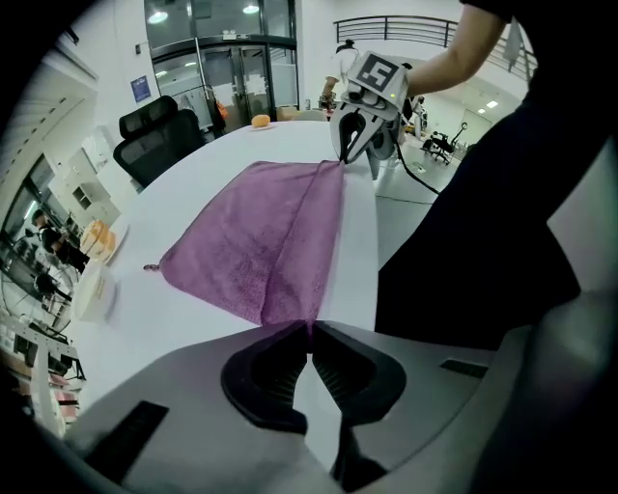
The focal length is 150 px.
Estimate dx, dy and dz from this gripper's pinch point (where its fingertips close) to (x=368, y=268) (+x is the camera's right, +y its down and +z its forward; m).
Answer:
(0.056, -0.029, 0.039)

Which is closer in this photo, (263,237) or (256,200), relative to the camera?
(263,237)

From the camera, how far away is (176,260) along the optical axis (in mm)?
153

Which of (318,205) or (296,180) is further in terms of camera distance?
(296,180)

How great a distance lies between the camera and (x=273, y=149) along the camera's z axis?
36.7 centimetres

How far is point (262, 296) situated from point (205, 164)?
45.3 centimetres

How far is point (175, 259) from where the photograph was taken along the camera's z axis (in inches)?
6.04

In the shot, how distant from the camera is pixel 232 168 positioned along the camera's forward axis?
0.303m

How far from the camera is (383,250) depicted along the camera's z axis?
1.081 m

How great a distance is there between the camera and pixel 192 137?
2.033 ft

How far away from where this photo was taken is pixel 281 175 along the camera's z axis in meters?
0.257

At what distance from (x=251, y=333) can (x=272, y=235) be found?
0.358ft

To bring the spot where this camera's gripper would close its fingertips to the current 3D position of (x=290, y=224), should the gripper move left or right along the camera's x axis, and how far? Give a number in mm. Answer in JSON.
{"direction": "left", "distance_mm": 31}

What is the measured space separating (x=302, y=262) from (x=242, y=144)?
0.535 meters

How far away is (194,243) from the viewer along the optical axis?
0.167 m

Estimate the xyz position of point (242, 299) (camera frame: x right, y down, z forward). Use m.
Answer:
(-0.065, 0.052, 0.130)

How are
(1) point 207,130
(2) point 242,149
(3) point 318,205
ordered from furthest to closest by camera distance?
1. (1) point 207,130
2. (2) point 242,149
3. (3) point 318,205

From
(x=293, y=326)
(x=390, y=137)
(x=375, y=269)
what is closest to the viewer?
(x=293, y=326)

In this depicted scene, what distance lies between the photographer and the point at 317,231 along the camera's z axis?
6.45 inches

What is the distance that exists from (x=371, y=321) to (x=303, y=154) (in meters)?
0.372

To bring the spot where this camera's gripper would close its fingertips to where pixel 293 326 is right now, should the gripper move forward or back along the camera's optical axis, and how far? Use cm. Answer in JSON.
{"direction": "back", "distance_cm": 2.1}

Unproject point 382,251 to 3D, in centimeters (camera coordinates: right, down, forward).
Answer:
(58.2, 3.9, 107.5)

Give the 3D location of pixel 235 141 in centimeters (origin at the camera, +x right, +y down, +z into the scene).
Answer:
(-30.1, -42.9, 47.8)

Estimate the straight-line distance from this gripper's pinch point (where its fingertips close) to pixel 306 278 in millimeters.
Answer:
38

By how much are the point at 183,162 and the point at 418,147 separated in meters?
5.121

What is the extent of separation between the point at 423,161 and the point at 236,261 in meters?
3.719

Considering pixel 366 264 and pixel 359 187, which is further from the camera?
pixel 359 187
